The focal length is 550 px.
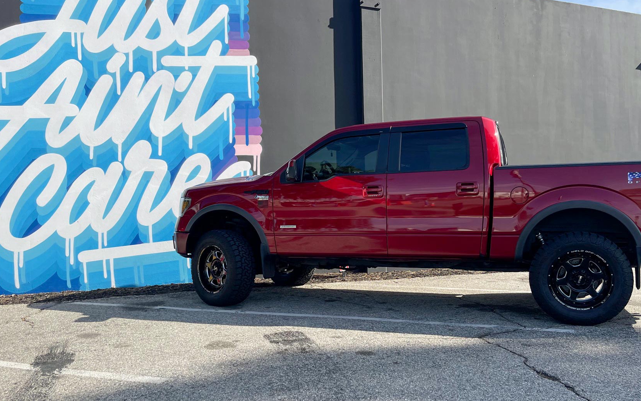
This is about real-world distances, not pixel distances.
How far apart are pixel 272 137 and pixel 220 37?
1.84 m

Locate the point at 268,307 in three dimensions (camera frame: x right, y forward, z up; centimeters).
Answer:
(-61, 644, -126)

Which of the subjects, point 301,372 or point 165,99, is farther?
point 165,99

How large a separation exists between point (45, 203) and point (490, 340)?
6760 mm

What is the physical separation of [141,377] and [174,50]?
620 cm

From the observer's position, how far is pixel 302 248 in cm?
628

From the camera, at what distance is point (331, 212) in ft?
19.9

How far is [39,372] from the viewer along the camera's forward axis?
4.19 metres

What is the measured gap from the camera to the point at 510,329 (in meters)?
5.13

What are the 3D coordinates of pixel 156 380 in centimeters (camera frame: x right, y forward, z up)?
(-116, 389, -127)

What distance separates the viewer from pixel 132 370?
4127 millimetres

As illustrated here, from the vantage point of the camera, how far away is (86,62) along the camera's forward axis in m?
8.50

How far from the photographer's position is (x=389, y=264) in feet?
19.7

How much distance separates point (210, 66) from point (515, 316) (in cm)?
610

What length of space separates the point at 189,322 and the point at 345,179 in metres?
2.26

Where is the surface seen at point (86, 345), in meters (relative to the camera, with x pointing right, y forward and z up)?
(-2.10, 4.95, -1.30)

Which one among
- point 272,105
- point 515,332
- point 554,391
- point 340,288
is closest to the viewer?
point 554,391

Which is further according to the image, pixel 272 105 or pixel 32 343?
pixel 272 105

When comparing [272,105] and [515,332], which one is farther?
[272,105]

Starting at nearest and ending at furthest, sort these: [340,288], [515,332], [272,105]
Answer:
[515,332] → [340,288] → [272,105]

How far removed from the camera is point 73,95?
842 centimetres

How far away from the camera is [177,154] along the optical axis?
8861 mm

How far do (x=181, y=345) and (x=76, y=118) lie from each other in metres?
5.03
